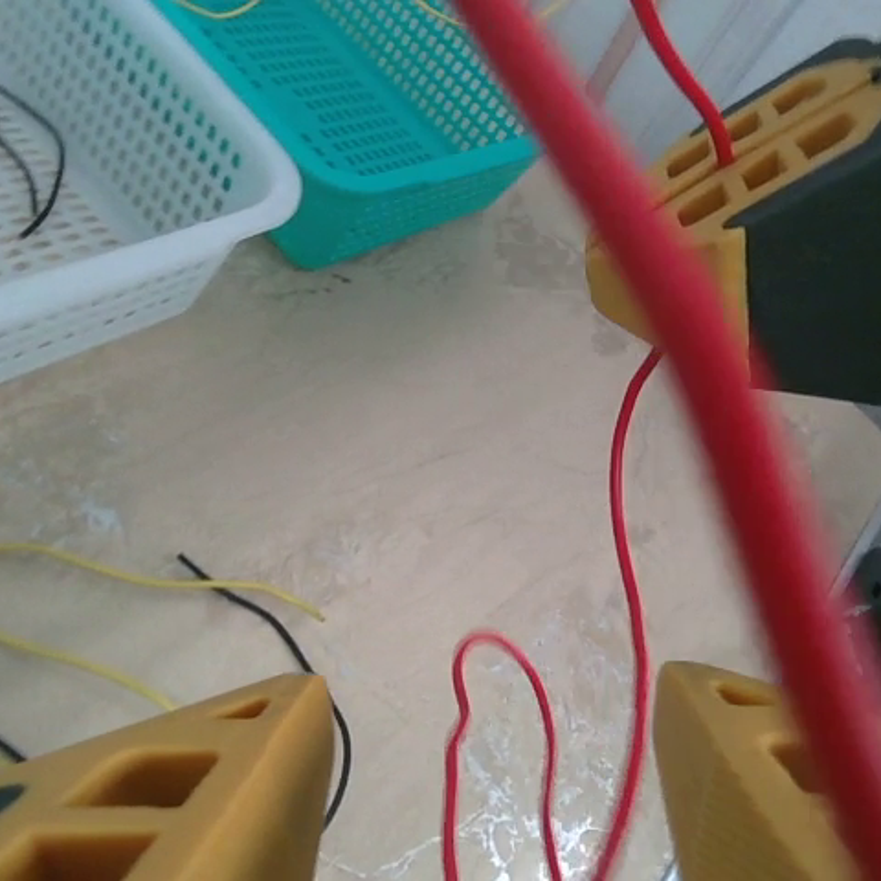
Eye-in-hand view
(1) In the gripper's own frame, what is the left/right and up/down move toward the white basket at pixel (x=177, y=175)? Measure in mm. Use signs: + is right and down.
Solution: [-166, -30]
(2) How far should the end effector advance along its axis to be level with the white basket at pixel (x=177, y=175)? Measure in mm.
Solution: 333
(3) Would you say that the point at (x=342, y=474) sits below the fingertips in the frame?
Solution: no
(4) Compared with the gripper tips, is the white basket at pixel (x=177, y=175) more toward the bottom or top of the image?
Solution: top
